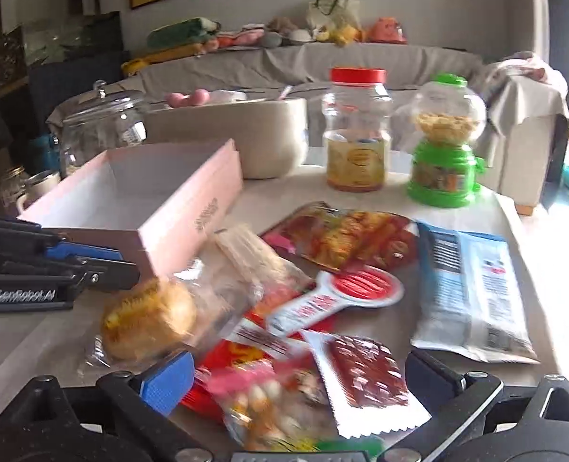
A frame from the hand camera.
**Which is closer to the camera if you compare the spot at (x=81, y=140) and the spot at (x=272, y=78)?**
The spot at (x=81, y=140).

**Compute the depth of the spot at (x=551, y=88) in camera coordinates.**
1094 mm.

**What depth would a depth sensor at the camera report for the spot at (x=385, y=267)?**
272 mm.

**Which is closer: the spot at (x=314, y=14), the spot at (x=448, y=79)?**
The spot at (x=448, y=79).

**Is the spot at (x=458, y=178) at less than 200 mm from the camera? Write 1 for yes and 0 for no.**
0

